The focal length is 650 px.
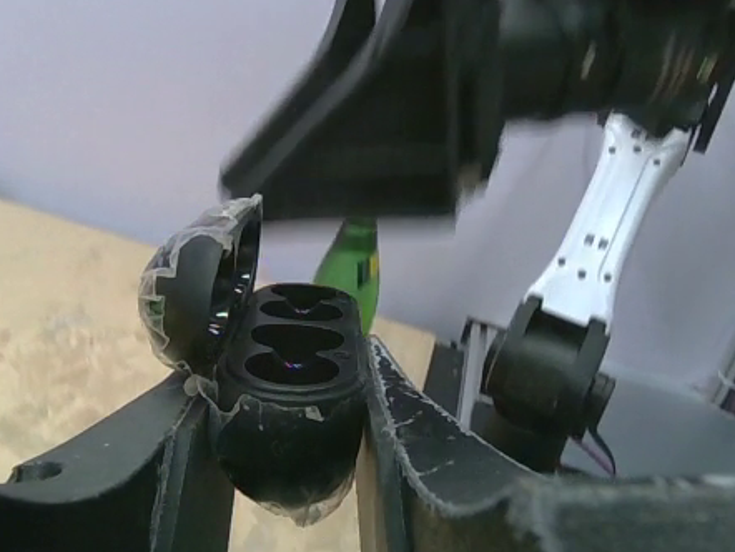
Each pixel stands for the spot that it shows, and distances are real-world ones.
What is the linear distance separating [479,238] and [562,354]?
1.106 ft

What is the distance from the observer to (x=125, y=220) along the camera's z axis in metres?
0.87

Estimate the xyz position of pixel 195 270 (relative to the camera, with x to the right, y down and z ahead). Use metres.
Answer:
(-0.027, -0.001, 0.102)

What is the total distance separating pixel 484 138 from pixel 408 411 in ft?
0.51

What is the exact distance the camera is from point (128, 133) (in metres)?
0.83

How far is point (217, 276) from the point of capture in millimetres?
107

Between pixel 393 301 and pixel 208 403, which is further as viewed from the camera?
pixel 393 301

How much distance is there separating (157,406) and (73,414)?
1.472 feet

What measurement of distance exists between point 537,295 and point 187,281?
0.42m

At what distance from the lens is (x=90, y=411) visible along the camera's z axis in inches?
19.78

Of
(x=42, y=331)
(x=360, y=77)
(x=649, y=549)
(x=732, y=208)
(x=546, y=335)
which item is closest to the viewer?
(x=649, y=549)

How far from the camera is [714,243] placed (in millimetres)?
721

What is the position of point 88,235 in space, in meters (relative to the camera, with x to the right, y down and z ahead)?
(-0.355, -0.052, 0.804)

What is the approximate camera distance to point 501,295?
31.79 inches

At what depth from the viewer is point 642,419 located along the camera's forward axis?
683 millimetres

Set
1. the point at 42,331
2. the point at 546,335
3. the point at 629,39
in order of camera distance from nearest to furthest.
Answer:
the point at 629,39 < the point at 546,335 < the point at 42,331

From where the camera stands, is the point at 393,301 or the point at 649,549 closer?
the point at 649,549

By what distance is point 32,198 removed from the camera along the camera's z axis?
2.939 feet

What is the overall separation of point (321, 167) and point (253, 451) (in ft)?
0.47

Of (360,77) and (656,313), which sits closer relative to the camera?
(360,77)

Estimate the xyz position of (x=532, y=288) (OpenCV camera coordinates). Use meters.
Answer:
(0.124, 0.009, 0.494)

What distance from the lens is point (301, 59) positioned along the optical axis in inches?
29.57

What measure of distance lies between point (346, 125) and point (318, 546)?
31.9 cm
